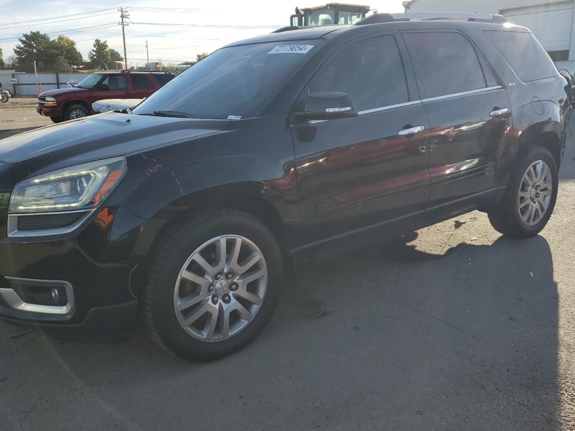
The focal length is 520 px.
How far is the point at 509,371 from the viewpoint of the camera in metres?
2.90

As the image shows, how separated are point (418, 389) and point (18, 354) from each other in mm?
2317

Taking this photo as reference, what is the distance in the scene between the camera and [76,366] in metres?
3.00

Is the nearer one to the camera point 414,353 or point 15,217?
point 15,217

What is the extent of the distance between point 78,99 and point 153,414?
48.3ft

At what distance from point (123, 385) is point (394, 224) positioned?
2.13m

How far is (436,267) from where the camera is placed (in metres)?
4.40

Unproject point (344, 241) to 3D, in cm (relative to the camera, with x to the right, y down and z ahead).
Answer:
(38, 18, 355)

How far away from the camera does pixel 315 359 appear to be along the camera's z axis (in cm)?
305

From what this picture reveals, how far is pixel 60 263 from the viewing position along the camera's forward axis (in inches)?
100

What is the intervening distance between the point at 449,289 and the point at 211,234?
2032 millimetres

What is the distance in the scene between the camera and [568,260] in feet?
14.8

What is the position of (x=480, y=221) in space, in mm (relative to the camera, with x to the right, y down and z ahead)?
(2066, 67, 5678)

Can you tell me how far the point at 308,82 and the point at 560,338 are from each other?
7.25 ft

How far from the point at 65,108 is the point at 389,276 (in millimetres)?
13773

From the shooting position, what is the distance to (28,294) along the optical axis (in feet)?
8.67

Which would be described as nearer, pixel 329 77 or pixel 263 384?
pixel 263 384

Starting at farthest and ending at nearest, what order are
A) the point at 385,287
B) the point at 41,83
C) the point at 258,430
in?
the point at 41,83
the point at 385,287
the point at 258,430

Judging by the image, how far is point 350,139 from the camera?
11.2 feet

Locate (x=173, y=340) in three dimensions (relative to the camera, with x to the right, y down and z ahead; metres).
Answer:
(-0.61, 0.67, 2.80)

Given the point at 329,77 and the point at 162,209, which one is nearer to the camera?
the point at 162,209

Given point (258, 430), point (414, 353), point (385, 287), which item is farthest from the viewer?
point (385, 287)

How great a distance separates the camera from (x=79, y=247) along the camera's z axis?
2547 mm
